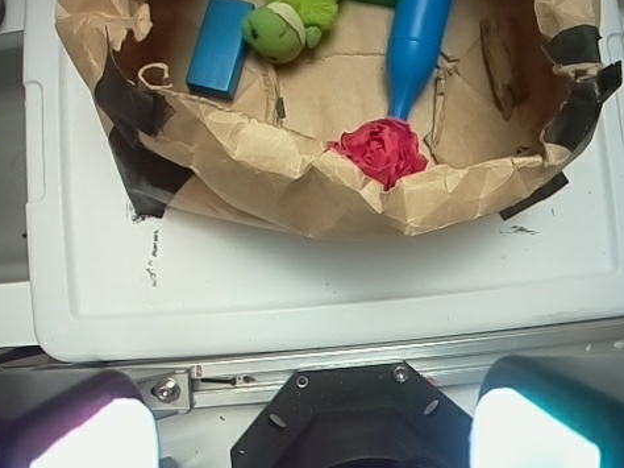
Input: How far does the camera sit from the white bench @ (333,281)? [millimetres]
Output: 285 mm
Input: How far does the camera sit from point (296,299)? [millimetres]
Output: 284 mm
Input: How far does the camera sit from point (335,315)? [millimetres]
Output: 282 mm
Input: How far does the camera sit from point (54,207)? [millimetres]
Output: 288 mm
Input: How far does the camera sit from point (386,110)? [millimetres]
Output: 288 mm
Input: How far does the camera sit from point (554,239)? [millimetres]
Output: 290 mm
